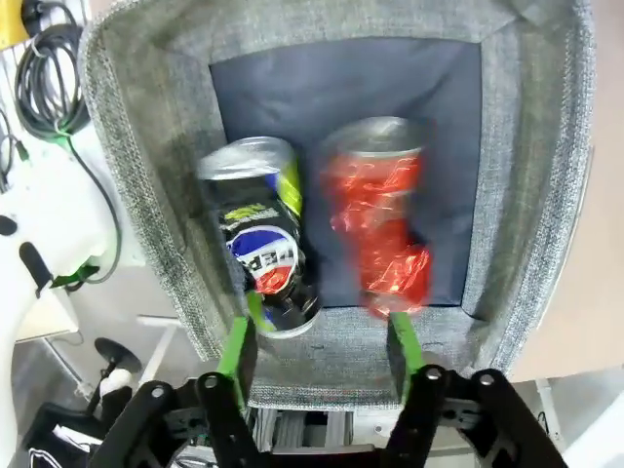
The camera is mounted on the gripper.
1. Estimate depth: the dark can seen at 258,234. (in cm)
18.8 cm.
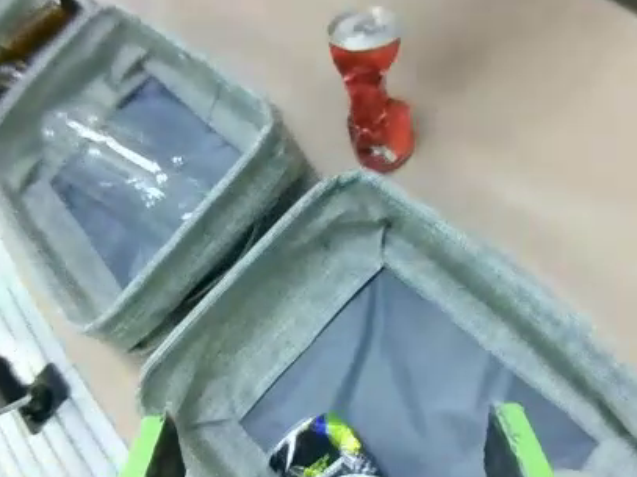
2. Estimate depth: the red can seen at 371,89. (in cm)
39.0 cm.
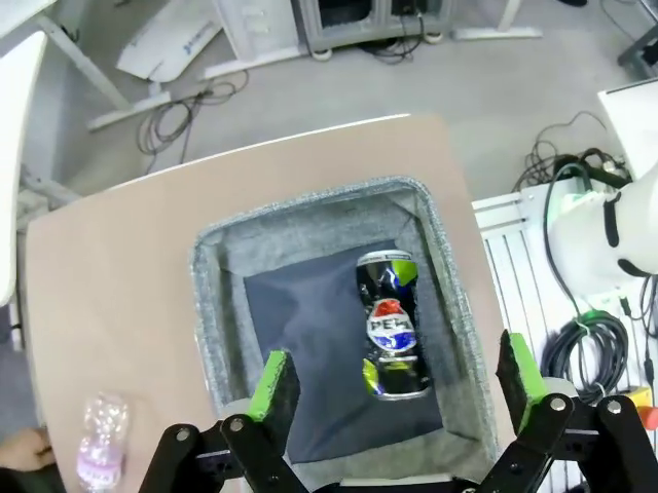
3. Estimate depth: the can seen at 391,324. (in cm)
31.6 cm.
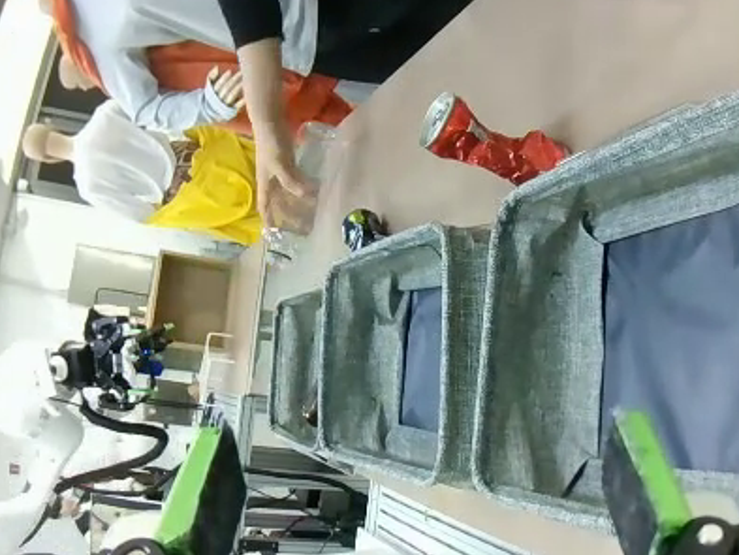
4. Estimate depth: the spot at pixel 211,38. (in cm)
120.9 cm.
